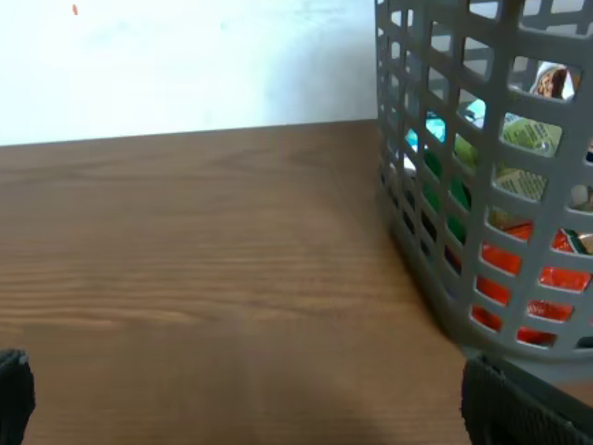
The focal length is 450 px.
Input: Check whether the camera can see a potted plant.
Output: No
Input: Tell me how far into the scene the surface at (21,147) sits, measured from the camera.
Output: Around 578 millimeters
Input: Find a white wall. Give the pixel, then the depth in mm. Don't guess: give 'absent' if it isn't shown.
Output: (107,54), 536 millimeters
